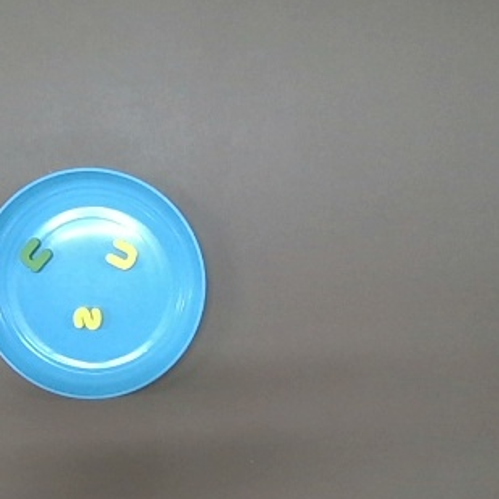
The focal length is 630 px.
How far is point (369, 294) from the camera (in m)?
0.56
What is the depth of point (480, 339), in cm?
57.0
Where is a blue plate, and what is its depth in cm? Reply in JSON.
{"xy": [88, 262], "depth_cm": 54.9}
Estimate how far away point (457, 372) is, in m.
0.57
